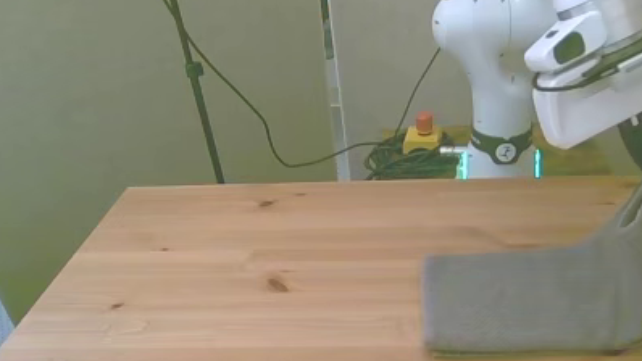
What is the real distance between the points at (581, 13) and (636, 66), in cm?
8.4
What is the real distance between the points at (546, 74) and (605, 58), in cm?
6.5
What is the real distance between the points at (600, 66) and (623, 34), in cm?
3.8
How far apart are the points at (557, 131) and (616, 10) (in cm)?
12.3
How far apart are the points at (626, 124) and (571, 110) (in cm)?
6.6
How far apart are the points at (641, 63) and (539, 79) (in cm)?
10.1
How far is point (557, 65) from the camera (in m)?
0.61
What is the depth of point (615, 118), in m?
0.65
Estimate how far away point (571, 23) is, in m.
0.61
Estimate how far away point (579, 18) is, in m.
0.60
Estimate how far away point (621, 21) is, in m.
0.59
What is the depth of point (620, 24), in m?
0.59
